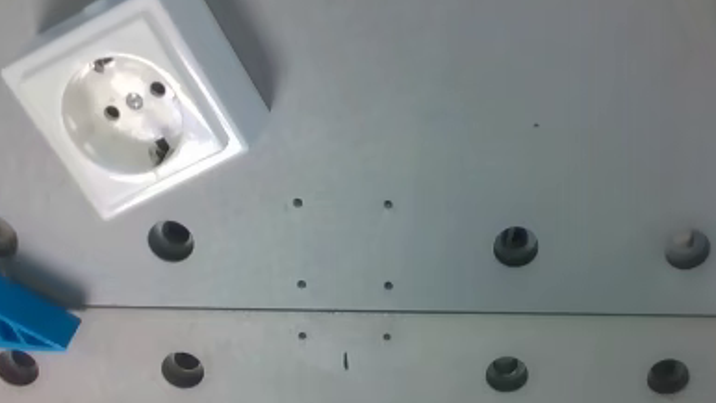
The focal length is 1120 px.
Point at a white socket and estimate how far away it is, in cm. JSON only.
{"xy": [136, 90], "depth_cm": 38.9}
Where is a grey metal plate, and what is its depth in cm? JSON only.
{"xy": [553, 62], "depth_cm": 42.1}
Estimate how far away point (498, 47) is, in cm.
41.8
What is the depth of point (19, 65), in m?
0.373
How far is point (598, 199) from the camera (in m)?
0.447
